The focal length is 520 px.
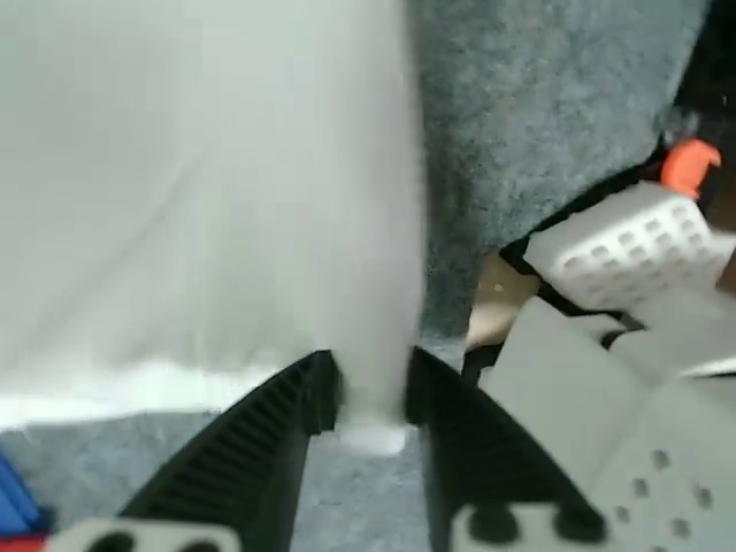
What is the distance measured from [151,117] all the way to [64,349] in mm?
68

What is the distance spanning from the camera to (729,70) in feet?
0.58

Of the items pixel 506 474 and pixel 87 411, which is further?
pixel 87 411

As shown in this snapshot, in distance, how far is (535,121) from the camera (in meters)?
0.16

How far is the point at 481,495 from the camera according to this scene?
0.270 ft

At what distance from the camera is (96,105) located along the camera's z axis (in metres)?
0.12

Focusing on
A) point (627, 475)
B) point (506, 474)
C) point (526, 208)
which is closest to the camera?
point (506, 474)

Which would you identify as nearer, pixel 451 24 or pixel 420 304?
pixel 451 24

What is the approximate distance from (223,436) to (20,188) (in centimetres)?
7.7

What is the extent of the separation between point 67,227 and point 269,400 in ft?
0.22

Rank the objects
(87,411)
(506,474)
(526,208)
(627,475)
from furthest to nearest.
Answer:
(526,208)
(87,411)
(627,475)
(506,474)

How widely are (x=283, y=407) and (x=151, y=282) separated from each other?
58 mm

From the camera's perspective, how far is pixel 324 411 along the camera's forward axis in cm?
12.1

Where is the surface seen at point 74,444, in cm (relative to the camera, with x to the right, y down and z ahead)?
(-8.8, 5.1, 15.8)

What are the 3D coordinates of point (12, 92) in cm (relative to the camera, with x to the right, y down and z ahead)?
(-7.6, -4.0, 11.1)

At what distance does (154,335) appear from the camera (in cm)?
15.0

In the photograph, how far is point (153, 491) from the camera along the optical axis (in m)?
0.08

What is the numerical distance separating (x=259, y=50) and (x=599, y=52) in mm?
102

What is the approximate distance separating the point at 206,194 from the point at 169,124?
19mm

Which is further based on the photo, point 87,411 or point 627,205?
point 627,205

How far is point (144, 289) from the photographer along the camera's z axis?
0.14 meters

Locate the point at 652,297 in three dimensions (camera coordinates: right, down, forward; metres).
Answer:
(0.102, 0.007, 0.186)

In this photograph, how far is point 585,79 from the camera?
0.16 meters
